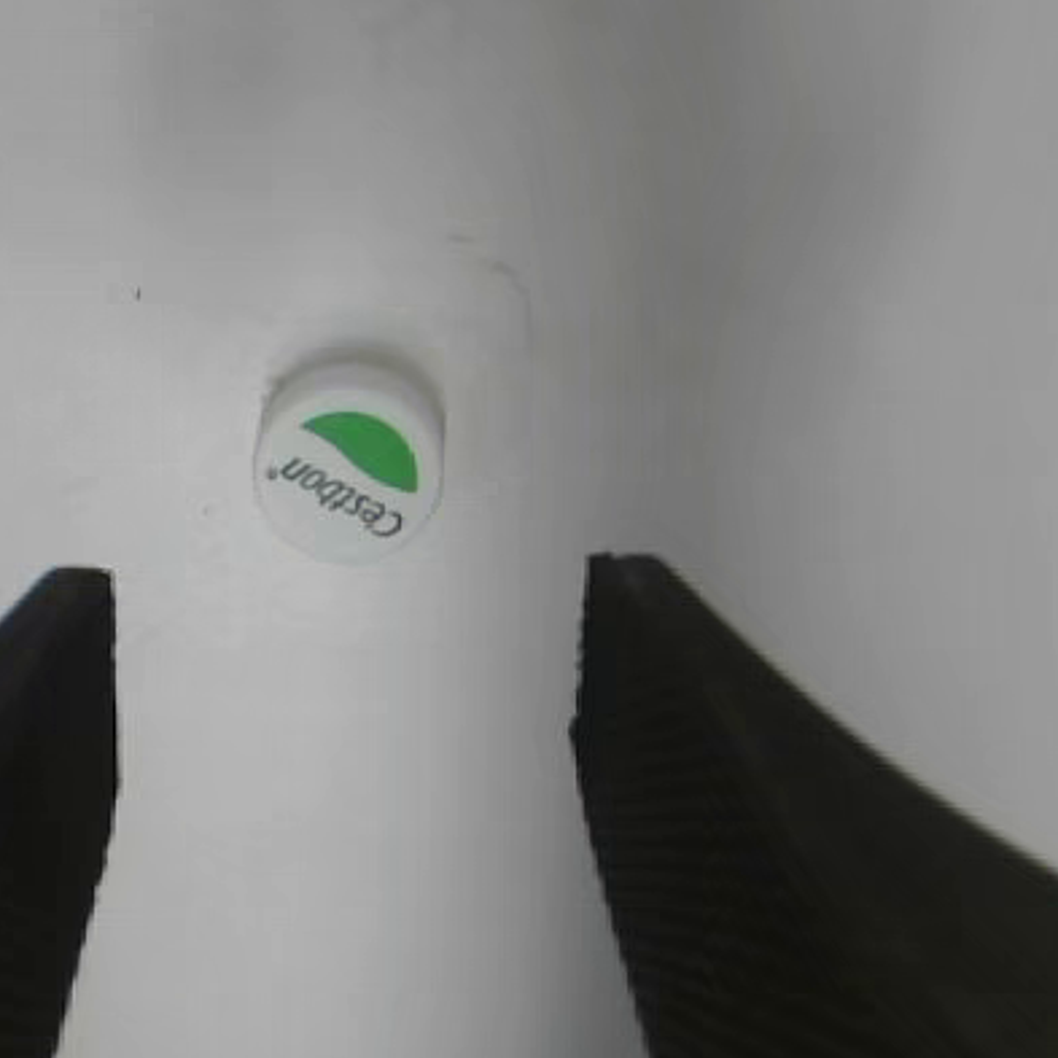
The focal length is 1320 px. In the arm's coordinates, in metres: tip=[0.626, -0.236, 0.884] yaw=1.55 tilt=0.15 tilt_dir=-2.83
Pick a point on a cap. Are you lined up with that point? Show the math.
Cap: pixel (351, 467)
Going straight down, the gripper lands at: (368, 399)
Error right in the image ≈ -0.003 m
Error up in the image ≈ -0.011 m
Image right, in the arm's axes = (cos(yaw), sin(yaw)) = (cos(1.55), sin(1.55)) = (0.021, 1.000)
Image up, in the arm's axes = (-sin(yaw), cos(yaw)) = (-1.000, 0.021)
Move = error right · image right + error up · image up = -0.003 · (0.021, 1.000) + (-0.011) · (-1.000, 0.021) = (0.011, -0.003) m
Goal = tip + move = (0.626, -0.236) + (0.011, -0.003) = (0.637, -0.239) m
Length of the move = √(0.011² + (-0.003)²) = 0.011 m
Lined up (within 0.02 m)? 0.011 < 0.02, so yes
